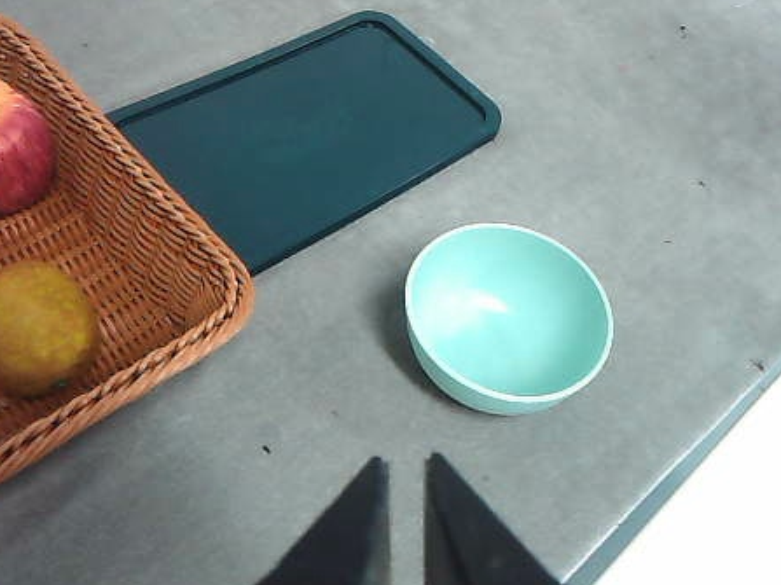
Operator: Determine the physical width of the bowl. Give it in centimetres.
Robot: Approx. 12.4 centimetres.
Operator: Does the wicker basket or the plate sit farther from the camera?
Robot: The plate.
Operator: What is the direct line distance between the yellow-brown fruit at x=32, y=329 and the wicker basket at x=166, y=243 (centimetres)?
Robot: Approx. 8.4 centimetres.
